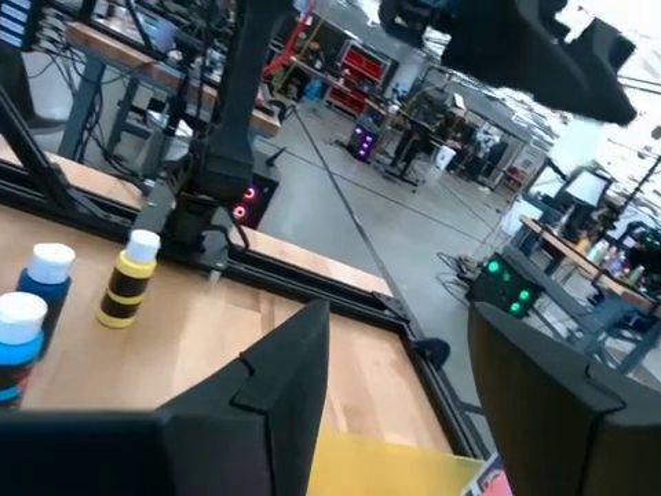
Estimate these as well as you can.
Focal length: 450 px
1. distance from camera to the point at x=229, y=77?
Approx. 21.4 inches
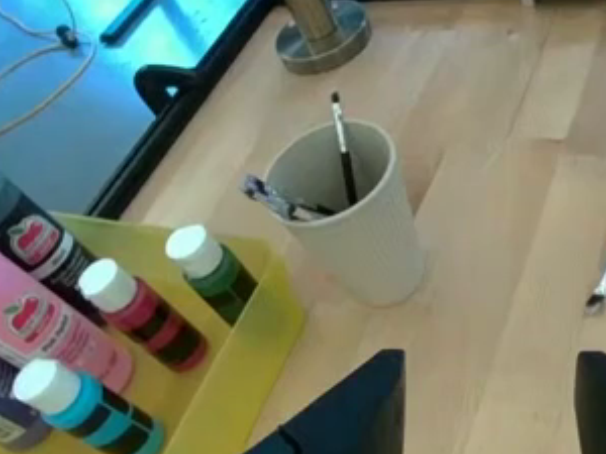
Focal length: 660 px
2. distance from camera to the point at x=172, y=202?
Approx. 24.4 inches
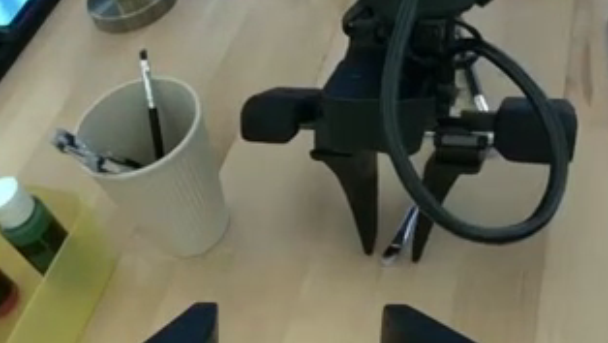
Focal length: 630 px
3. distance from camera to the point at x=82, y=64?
Approx. 24.2 inches
